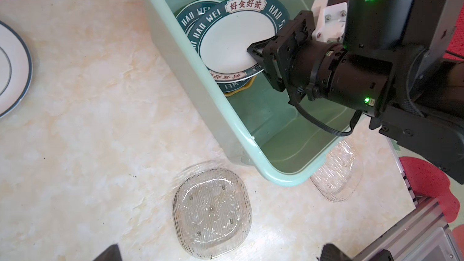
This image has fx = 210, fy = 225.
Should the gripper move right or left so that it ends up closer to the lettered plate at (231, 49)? Right
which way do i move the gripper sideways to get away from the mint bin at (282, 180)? Left
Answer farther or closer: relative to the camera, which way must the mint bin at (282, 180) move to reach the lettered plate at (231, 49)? Farther
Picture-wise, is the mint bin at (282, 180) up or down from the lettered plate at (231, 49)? Down
